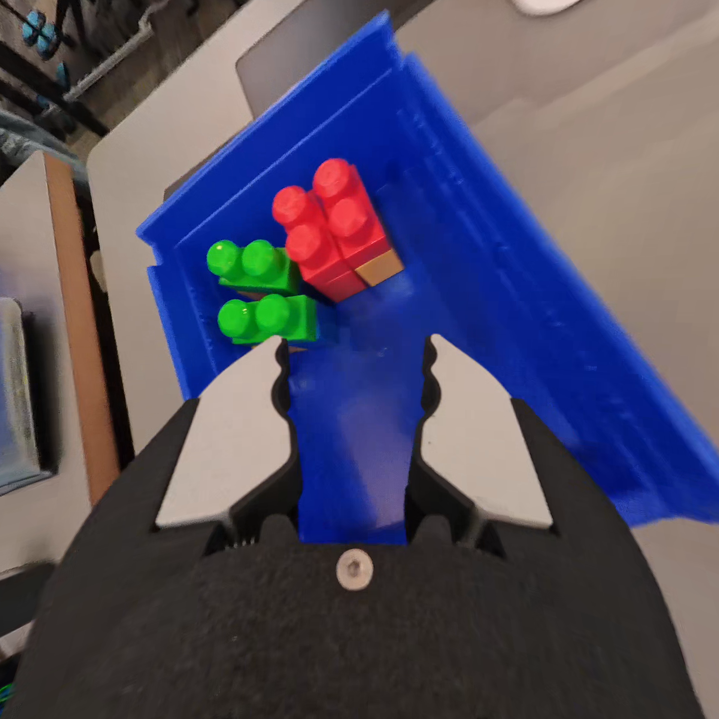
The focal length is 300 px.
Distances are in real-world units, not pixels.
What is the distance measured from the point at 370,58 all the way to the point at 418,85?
0.05 metres

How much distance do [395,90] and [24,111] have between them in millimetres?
3096

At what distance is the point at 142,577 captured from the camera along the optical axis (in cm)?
5.1

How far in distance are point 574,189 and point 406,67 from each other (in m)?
0.14

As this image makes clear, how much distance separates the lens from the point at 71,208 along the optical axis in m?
0.43

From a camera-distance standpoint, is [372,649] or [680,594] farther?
[680,594]

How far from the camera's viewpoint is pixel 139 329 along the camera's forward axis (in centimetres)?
36.1

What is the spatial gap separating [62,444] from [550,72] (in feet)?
1.92

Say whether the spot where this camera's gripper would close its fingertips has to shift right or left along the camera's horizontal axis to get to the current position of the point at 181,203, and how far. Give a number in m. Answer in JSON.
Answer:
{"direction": "left", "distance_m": 0.125}

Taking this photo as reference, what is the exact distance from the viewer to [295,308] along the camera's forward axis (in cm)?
21.1

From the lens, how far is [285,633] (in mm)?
42

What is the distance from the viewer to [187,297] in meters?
0.22

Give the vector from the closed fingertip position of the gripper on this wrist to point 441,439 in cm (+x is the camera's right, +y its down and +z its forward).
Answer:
(2.2, 3.0, -6.6)

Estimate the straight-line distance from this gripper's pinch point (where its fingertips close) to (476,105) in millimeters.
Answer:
247

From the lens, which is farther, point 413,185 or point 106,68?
point 106,68

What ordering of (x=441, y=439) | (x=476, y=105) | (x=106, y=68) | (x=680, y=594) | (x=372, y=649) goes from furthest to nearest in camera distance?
(x=106, y=68)
(x=476, y=105)
(x=680, y=594)
(x=441, y=439)
(x=372, y=649)

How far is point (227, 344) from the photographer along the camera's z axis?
233mm

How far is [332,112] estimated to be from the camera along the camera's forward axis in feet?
0.66

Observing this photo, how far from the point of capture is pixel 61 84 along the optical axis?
1.92m

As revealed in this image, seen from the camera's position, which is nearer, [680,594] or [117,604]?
[117,604]

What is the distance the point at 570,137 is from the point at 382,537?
33.1 cm

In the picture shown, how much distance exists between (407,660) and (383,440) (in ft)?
0.67

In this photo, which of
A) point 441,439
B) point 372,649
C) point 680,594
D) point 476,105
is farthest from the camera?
point 476,105

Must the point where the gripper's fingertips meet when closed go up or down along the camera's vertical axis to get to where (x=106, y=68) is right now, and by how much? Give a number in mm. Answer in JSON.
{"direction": "up", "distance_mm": 1649}

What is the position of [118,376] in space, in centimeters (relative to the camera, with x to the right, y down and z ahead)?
(-31.3, 2.2, 39.3)

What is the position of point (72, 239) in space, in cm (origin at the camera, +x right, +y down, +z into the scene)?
(-39.2, -16.5, 41.2)

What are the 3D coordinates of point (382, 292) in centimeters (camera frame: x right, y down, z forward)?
(2.0, -5.7, 25.6)
